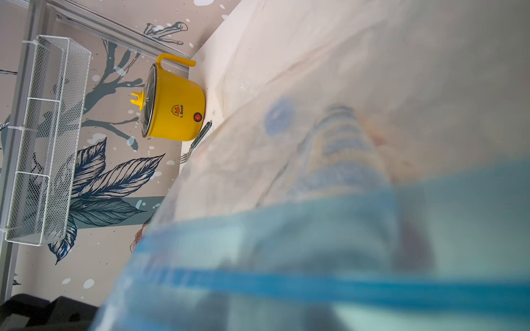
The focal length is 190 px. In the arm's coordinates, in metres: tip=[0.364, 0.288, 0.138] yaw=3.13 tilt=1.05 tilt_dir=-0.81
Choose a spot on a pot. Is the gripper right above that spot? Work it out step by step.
Pot: at (170, 101)
Spot straight below the gripper: (367, 241)
Gap right in the picture ≈ -0.366 m
Gap up in the picture ≈ 0.248 m
Picture right, in the arm's axes = (cos(yaw), sin(yaw)) = (cos(3.13), sin(3.13)) = (-1.000, 0.012)
Picture up, in the arm's axes = (-sin(yaw), cos(yaw)) = (-0.012, -1.000)
Move = gap right × picture right + gap up × picture up = -0.366 × (-1.000, 0.012) + 0.248 × (-0.012, -1.000) = (0.363, -0.252) m
New position = tip + move = (0.364, 0.288) + (0.363, -0.252) = (0.727, 0.036) m
Length of the move = √(0.363² + (-0.252)²) = 0.442 m
Lined up (within 0.02 m)? 0.442 ≥ 0.02, so no
